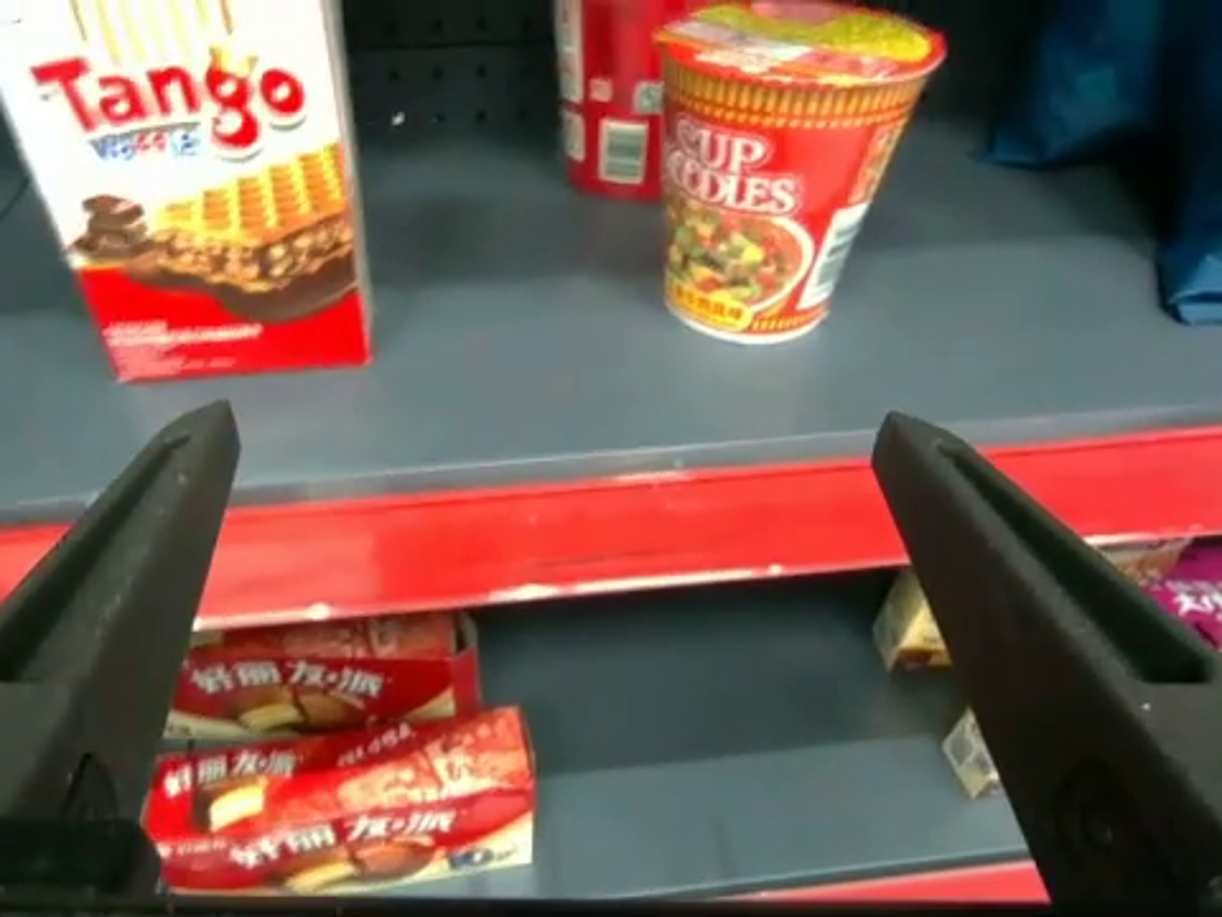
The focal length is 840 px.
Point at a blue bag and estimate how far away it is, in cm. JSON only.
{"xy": [1080, 113], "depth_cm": 43.0}
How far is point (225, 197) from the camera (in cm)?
27.7
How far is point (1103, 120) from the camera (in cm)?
42.6
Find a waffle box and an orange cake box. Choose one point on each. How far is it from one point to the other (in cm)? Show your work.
Waffle box: at (169, 98), depth ≈ 25.6 cm
Orange cake box: at (362, 811), depth ≈ 51.2 cm
Offset across the image ≈ 33.0 cm
Depth offset = 51.2 - 25.6 = 25.6 cm
Distance = √(offset across the image² + depth offset²) = √(33.0² + 25.6²) = 41.8 cm
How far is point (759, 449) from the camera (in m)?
0.286
